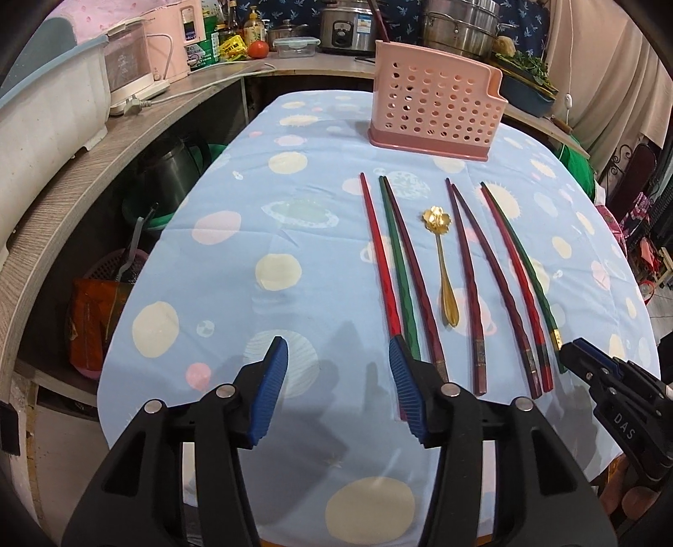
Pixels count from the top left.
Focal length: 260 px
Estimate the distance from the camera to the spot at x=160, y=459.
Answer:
roughly 43 millimeters
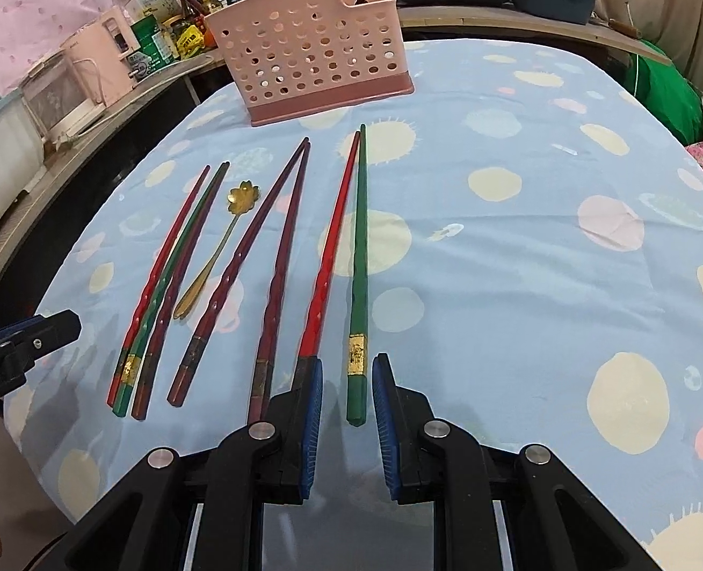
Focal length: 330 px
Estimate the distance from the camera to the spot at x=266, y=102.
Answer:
roughly 311 millimeters
